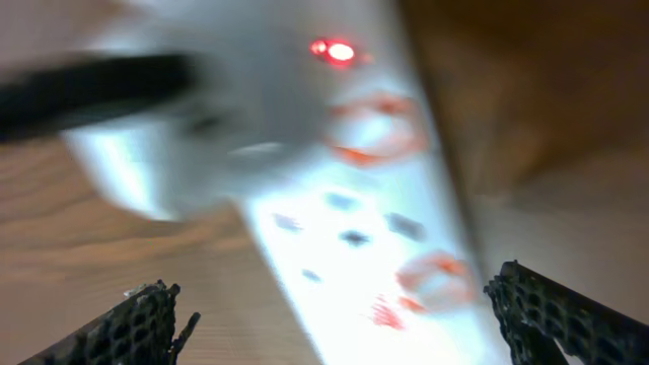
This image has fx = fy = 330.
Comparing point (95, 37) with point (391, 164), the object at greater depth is point (95, 37).
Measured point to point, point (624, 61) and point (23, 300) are forty centimetres apart.
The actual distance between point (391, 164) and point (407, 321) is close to six centimetres.
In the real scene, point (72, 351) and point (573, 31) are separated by fourteen centimetres, point to point.
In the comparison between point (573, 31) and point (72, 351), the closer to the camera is point (72, 351).
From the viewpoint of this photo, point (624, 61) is nine centimetres away.
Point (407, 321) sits twelve centimetres from the camera.
